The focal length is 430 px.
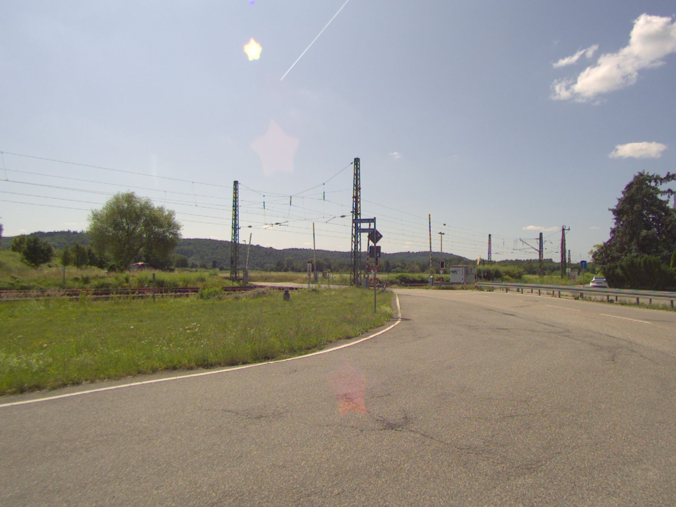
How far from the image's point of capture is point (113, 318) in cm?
1398

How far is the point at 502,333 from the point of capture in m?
10.2

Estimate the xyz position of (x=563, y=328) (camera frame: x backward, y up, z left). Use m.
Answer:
(-11.62, -1.95, -6.08)

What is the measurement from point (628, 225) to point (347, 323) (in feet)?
118

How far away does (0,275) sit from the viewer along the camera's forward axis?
107 feet

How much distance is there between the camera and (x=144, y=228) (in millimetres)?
62089

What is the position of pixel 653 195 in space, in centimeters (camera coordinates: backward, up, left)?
(-3933, 506, -2849)

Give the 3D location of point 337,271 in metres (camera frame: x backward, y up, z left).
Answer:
(-61.98, -2.55, 0.15)

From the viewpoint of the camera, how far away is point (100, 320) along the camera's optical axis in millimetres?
13111

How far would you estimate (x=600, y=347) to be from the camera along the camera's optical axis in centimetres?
872

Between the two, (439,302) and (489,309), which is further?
(439,302)

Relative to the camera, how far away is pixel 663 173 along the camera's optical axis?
1480 inches

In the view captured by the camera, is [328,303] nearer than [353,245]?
Yes

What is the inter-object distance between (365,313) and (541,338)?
234 inches

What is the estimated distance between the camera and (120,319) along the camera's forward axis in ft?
44.2

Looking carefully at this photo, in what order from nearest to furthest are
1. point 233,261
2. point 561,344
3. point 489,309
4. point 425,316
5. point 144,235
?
point 561,344 → point 425,316 → point 489,309 → point 233,261 → point 144,235

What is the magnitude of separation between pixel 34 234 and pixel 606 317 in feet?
273

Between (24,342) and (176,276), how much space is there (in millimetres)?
34702

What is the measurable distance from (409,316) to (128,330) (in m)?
8.11

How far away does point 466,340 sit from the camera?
9144 millimetres

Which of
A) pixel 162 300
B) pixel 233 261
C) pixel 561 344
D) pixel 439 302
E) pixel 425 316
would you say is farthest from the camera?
pixel 233 261

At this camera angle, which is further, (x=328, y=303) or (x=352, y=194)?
(x=352, y=194)

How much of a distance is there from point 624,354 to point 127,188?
65821 millimetres
